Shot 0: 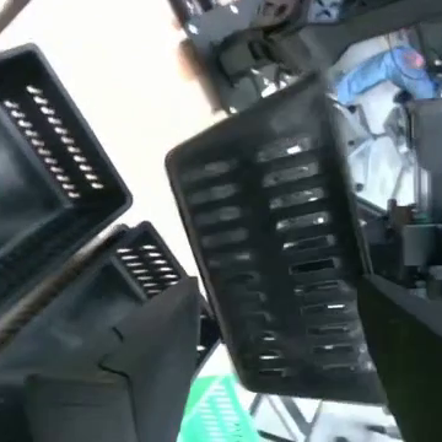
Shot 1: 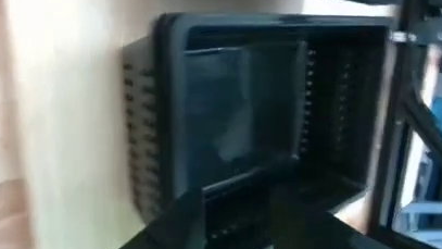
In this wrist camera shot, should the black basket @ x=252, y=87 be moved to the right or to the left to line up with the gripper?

Left

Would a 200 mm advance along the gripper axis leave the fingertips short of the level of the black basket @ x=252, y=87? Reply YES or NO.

NO

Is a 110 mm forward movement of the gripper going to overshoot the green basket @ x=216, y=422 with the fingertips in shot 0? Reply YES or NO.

NO

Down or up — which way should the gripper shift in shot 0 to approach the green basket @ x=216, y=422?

Down

